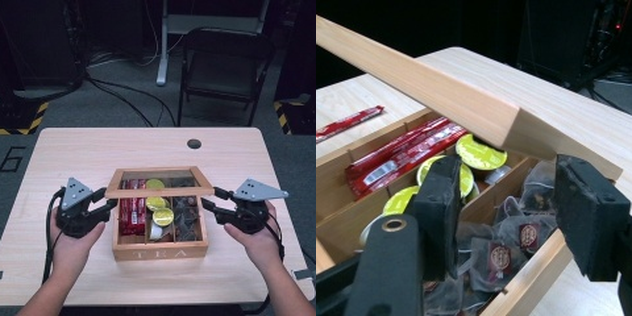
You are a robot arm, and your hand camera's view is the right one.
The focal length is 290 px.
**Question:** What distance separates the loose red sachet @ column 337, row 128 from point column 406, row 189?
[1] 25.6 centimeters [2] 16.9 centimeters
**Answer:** [1] 25.6 centimeters

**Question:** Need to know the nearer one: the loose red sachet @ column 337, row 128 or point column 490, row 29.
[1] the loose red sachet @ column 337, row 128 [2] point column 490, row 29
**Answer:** [1] the loose red sachet @ column 337, row 128

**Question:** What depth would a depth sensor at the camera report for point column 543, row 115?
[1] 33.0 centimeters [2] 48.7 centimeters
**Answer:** [2] 48.7 centimeters

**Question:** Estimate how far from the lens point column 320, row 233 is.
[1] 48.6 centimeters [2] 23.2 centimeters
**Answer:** [2] 23.2 centimeters

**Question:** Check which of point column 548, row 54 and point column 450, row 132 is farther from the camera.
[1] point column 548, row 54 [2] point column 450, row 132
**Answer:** [1] point column 548, row 54

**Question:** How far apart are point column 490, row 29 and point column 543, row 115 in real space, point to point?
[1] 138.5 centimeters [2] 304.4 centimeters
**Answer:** [1] 138.5 centimeters

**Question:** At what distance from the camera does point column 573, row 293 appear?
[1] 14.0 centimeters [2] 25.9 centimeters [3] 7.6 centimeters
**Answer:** [2] 25.9 centimeters

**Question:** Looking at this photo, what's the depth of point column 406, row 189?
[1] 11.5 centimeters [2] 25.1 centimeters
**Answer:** [2] 25.1 centimeters

